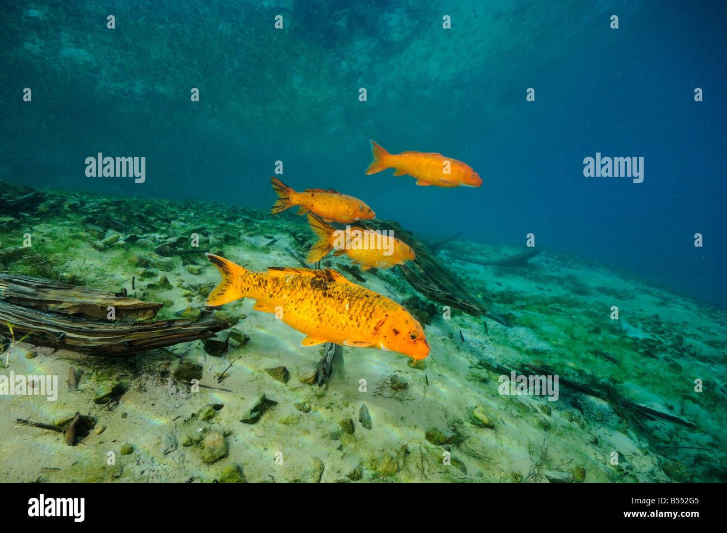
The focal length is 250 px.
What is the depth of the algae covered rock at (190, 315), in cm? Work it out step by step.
Opposite edges: (180, 314), (202, 314)
Physical size ≈ 24.6 cm
Size in pixels = 202 - 180 = 22 px
Distance = focal length · physical size / size in pixels = 250 · 24.6 / 22 = 279.5 cm
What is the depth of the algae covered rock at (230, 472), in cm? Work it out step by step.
Opposite edges: (217, 480), (246, 479)
Physical size ≈ 19.9 cm
Size in pixels = √((246 - 217)² + (480 - 479)²) = 29 px
Distance = focal length · physical size / size in pixels = 250 · 19.9 / 29 = 171.6 cm
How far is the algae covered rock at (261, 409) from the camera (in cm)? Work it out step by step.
Opposite edges: (242, 422), (270, 399)
Physical size ≈ 32.0 cm
Size in pixels = √((270 - 242)² + (422 - 399)²) = 36 px
Distance = focal length · physical size / size in pixels = 250 · 32.0 / 36 = 222.2 cm
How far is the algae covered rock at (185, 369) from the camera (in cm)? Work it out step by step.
Opposite edges: (173, 371), (202, 371)
Physical size ≈ 26.7 cm
Size in pixels = 202 - 173 = 29 px
Distance = focal length · physical size / size in pixels = 250 · 26.7 / 29 = 230.2 cm
